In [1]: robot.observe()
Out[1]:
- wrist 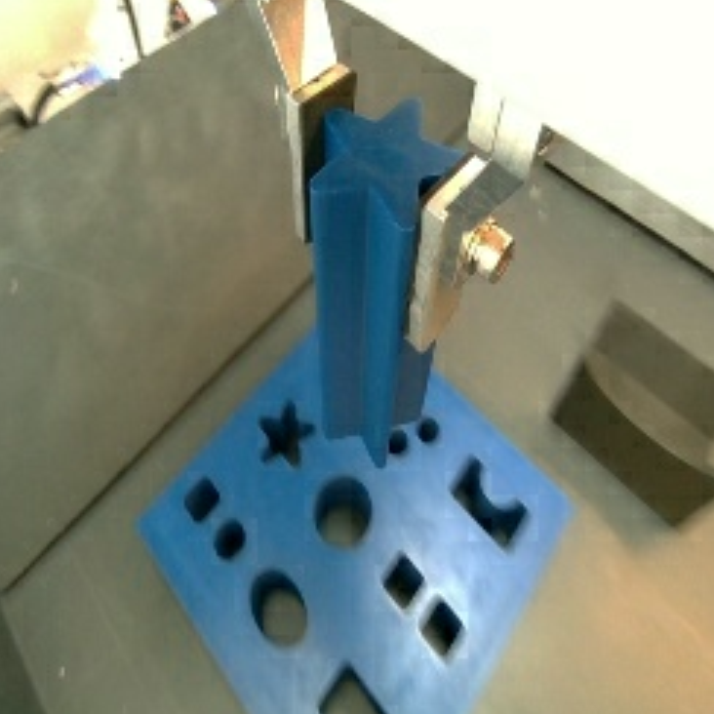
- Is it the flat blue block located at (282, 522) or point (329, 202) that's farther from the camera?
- The flat blue block located at (282, 522) is the more distant one.
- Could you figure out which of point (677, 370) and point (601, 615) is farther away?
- Point (677, 370) sits farther back.
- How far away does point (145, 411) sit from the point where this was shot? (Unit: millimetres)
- I'd estimate 409 mm.
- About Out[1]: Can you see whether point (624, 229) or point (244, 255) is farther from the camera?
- Point (624, 229) is further away.
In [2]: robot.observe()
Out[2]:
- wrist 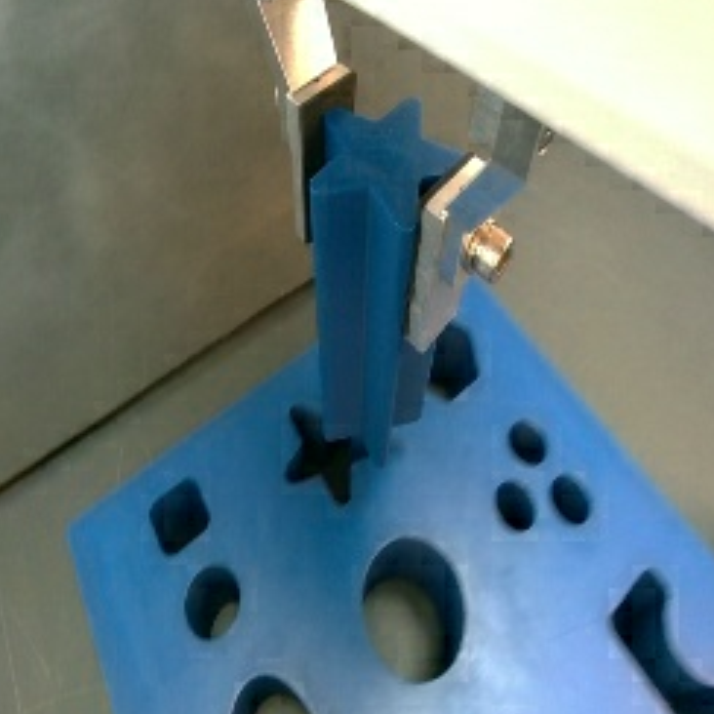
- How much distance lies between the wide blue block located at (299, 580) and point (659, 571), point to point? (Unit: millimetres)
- Around 158 mm.
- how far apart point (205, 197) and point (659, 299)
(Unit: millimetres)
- Estimated: 325 mm.
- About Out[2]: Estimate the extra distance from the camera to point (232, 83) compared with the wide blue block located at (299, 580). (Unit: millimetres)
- Close to 88 mm.
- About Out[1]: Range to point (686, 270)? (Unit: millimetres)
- 513 mm from the camera.
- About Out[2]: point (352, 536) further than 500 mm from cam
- no
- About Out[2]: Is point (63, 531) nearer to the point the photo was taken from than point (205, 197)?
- yes
